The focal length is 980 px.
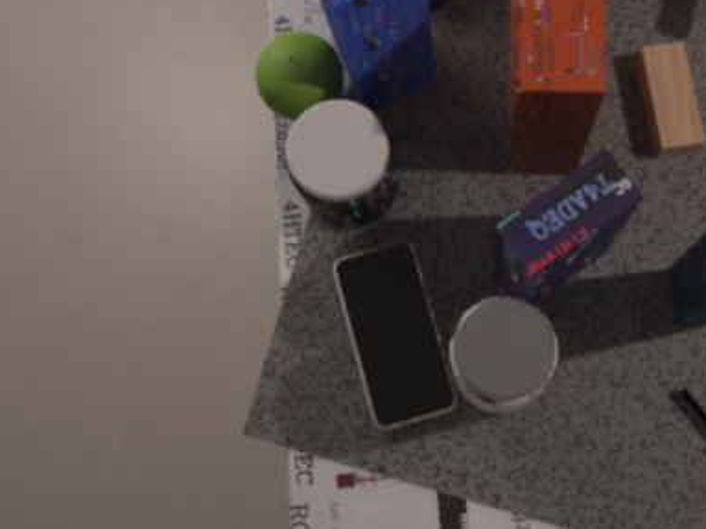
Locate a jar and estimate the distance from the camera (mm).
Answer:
(502, 354), 650 mm

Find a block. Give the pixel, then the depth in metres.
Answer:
[670,100], 0.786 metres

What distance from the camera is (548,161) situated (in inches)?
30.62

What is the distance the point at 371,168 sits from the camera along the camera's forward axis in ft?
2.41

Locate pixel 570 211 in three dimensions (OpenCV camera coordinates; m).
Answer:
(0.140, -0.034, 0.625)

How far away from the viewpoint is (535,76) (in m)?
0.63

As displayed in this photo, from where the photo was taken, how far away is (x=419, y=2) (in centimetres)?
68.2

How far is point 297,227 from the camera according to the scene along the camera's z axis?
836 mm

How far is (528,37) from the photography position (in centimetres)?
63.4

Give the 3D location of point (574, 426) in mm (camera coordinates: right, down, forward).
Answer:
(174, 127, 778)

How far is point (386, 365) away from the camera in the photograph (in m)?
0.80

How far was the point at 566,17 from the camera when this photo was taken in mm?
633
